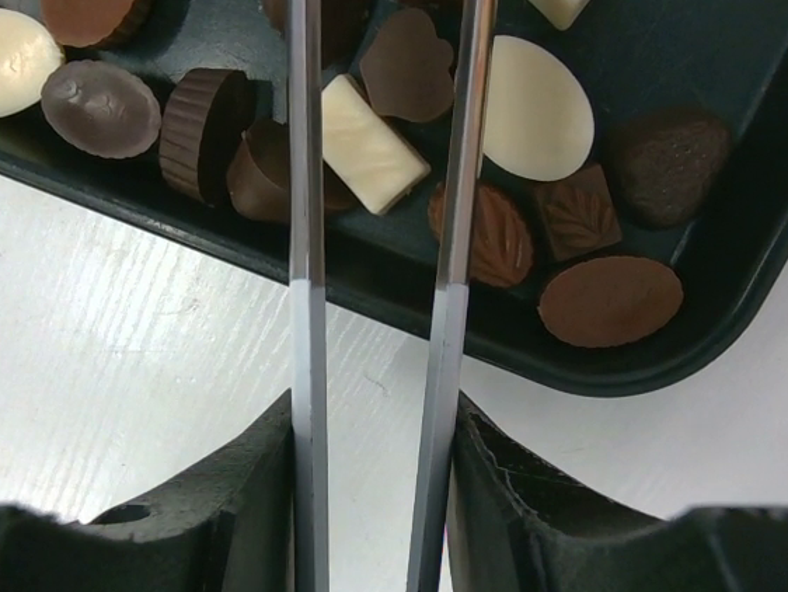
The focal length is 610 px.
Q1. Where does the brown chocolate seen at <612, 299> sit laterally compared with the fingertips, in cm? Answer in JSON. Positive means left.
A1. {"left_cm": -6.2}

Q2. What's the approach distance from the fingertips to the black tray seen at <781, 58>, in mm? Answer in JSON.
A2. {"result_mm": 69}

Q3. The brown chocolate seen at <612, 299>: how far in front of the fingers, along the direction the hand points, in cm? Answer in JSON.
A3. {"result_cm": 2.5}

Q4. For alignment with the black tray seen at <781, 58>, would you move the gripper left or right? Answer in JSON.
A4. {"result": "right"}

